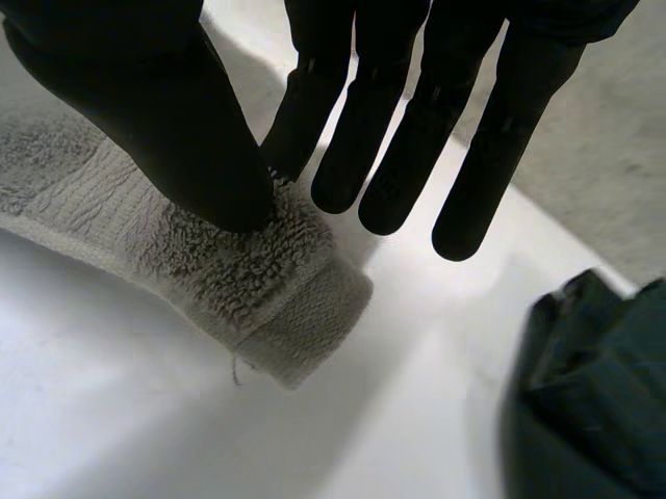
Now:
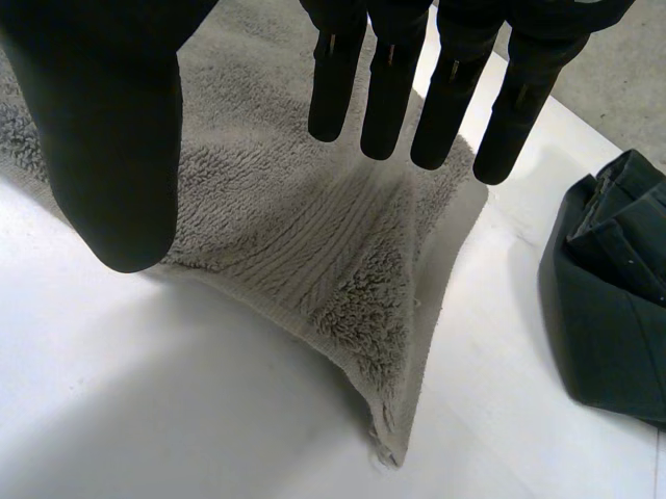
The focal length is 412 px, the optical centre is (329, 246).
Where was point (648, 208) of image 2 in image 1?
[614, 367]
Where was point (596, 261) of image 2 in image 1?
[561, 420]
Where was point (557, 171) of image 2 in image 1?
[521, 281]
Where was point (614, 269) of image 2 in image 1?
[580, 433]
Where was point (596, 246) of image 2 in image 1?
[560, 404]
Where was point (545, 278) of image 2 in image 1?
[507, 427]
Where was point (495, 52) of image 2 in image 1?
[463, 144]
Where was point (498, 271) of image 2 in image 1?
[454, 426]
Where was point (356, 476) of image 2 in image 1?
out of view
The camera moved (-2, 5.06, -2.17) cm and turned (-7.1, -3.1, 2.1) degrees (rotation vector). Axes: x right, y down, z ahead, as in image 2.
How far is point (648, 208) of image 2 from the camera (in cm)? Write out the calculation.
Match in image 1: (614, 367)
Lens distortion: small
Corrected for the turn = (614, 367) rotated by (7.1, 3.1, -2.1) degrees = (643, 306)
Shift in y = 306 - 208 = 98 px
Pixels from centre = 306 - 246 = 60 px
Depth = (focal length * move down - pixels from centre * move ahead) / shift = (412 * 5.06 - 60 * (-2.17)) / 98 = (2084.72 - (-130.2)) / 98 = 2214.92 / 98 = 22.6 cm
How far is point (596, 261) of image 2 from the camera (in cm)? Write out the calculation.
Match in image 1: (561, 420)
Lens distortion: small
Corrected for the turn = (561, 420) rotated by (7.1, 3.1, -2.1) degrees = (586, 358)
Shift in y = 358 - 261 = 97 px
Pixels from centre = 358 - 246 = 112 px
Depth = (focal length * move down - pixels from centre * move ahead) / shift = (412 * 5.06 - 112 * (-2.17)) / 97 = (2084.72 - (-243.04)) / 97 = 2327.76 / 97 = 24.0 cm
